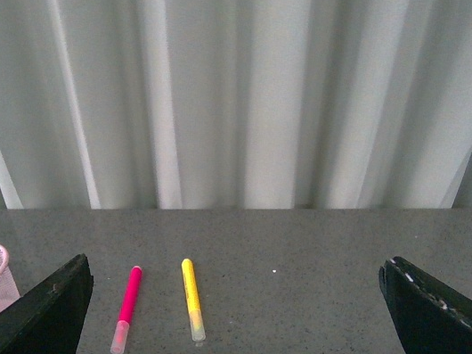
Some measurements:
1. how much left or right till im lined up with the pink pen
Use metres.
left by 0.102
2. How far forward, along the gripper's axis, is the pink pen from the tips of the jaws? Use metres. Number only.
0.215
3. What is the vertical displacement of the pink pen from the gripper axis in the gripper's frame? Use metres.
down by 0.283
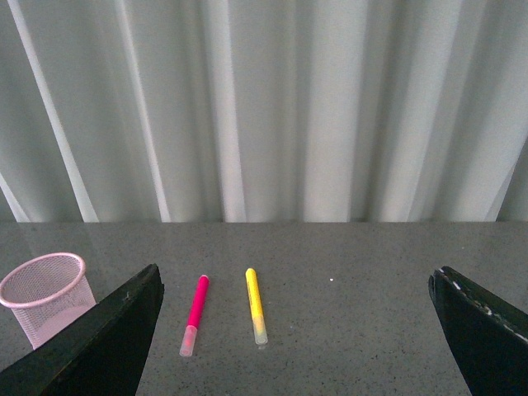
4. how much left or right till im lined up with the pink pen
Use metres.
left by 0.102
5. How far forward, along the gripper's axis, is the pink pen from the tips of the jaws? Use metres. Number only.
0.196
6. What is the vertical displacement of the pink pen from the gripper axis in the gripper's frame? Use metres.
down by 0.286
